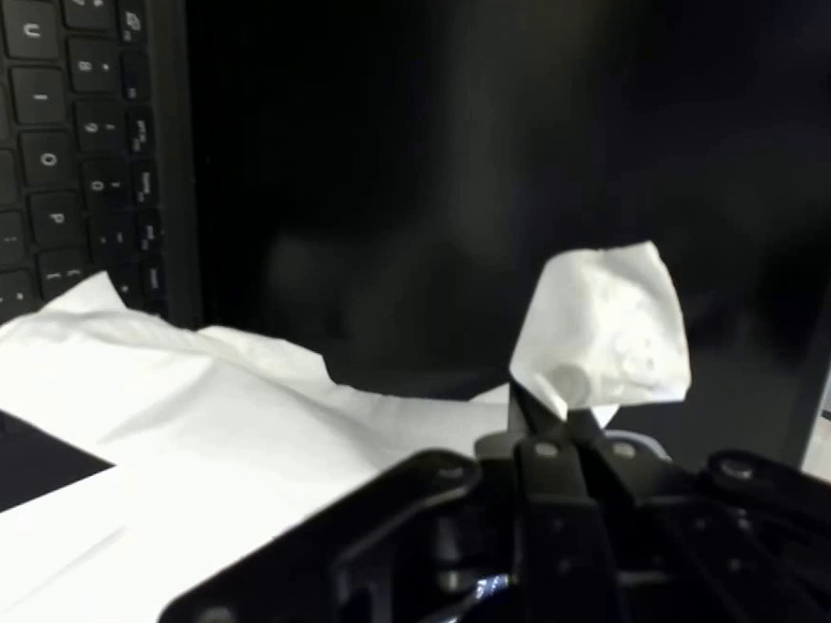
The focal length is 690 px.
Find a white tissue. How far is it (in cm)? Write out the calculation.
Location: (601, 350)
Opposite edges: (517, 343), (682, 322)
Size in pixels = √((682 − 517)² + (343 − 322)²) = 166 px
Actual size ≈ 3.7 cm
Distance from the camera = focal length × actual size / size in pixels = 690 × 3.7 / 166 = 15.4 cm
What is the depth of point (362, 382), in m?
0.250
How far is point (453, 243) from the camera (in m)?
0.214
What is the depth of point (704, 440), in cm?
19.0
